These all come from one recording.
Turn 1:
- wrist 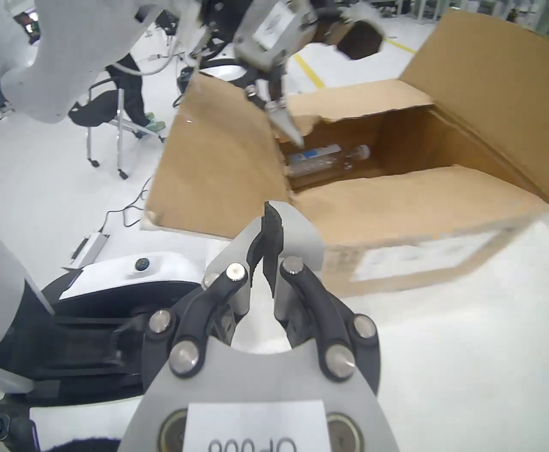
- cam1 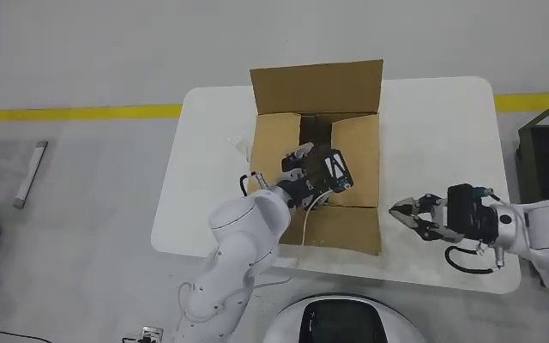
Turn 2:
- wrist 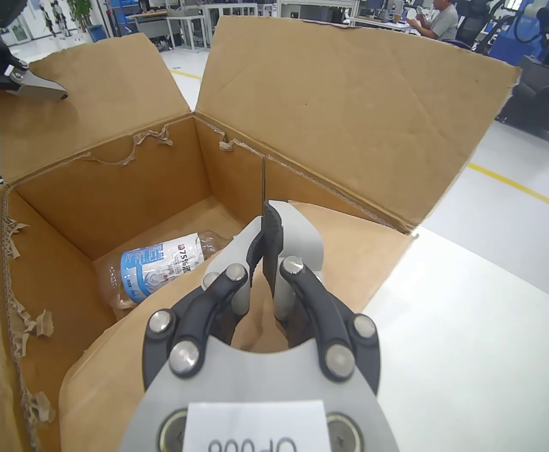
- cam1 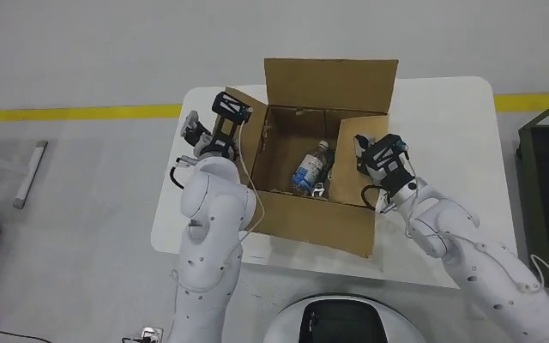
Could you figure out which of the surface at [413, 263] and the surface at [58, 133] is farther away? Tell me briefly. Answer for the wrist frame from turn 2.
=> Probably the surface at [413, 263].
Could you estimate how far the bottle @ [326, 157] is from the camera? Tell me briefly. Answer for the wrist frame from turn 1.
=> About 39.5 cm.
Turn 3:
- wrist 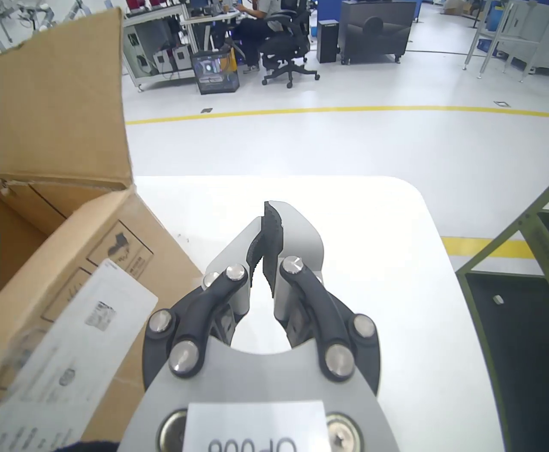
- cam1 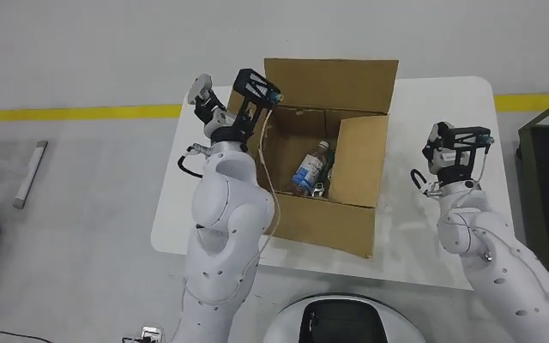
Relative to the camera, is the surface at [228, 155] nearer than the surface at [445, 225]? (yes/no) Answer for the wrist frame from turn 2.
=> yes
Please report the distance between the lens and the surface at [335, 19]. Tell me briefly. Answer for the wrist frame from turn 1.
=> 17.1 cm or so.
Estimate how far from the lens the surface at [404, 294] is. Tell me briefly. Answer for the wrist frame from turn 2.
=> Estimated at 27.4 cm.
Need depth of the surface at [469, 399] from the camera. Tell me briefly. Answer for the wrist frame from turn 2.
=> Depth: 19.5 cm.
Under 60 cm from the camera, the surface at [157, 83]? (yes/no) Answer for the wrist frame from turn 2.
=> yes
